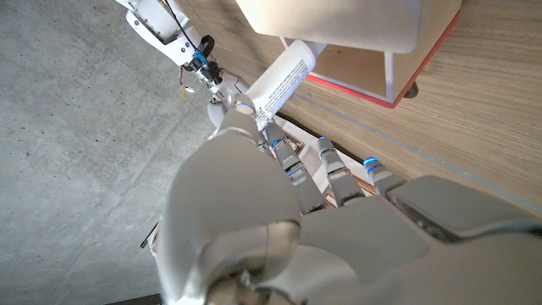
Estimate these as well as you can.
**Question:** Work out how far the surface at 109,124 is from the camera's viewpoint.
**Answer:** 30.9 in.

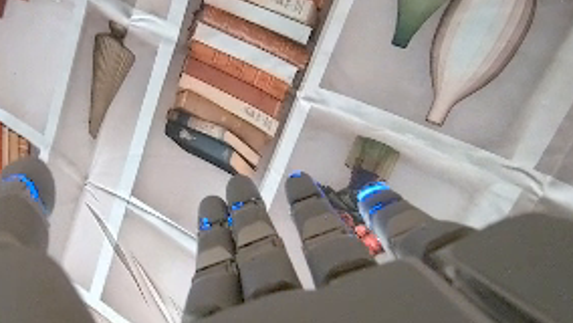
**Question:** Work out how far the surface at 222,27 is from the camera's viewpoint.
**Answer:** 18.9 in.

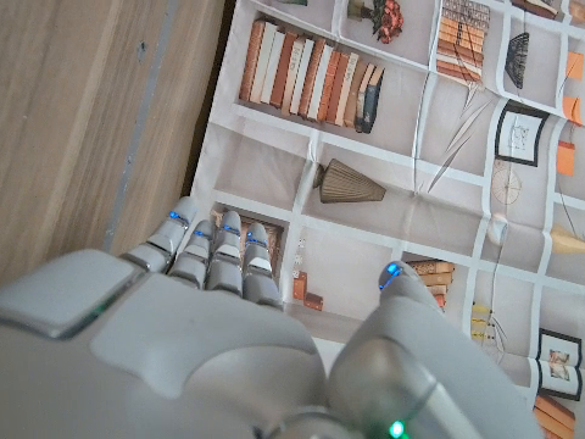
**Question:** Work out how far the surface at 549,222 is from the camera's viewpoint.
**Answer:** 23.1 in.

